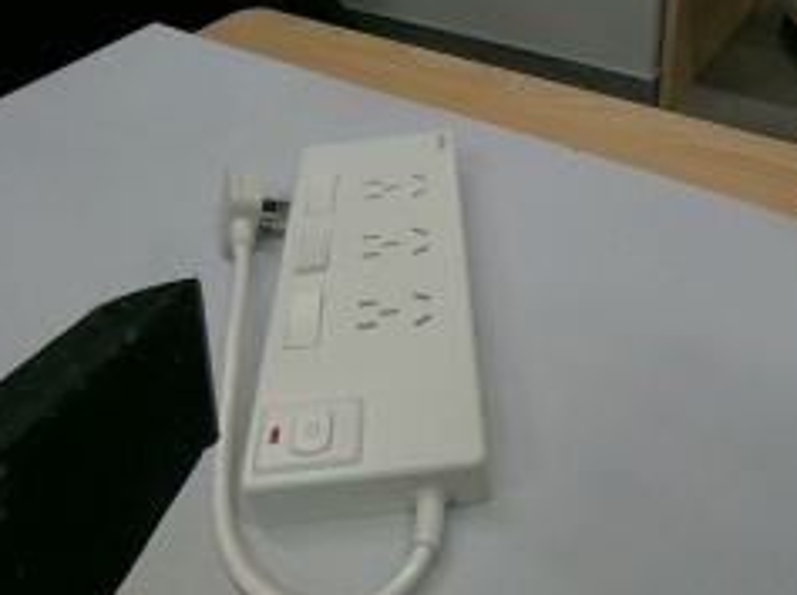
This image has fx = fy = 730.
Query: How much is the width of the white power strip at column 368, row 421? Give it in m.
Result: Around 0.083 m across.
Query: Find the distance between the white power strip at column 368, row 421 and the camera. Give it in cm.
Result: About 26.5 cm from the camera.
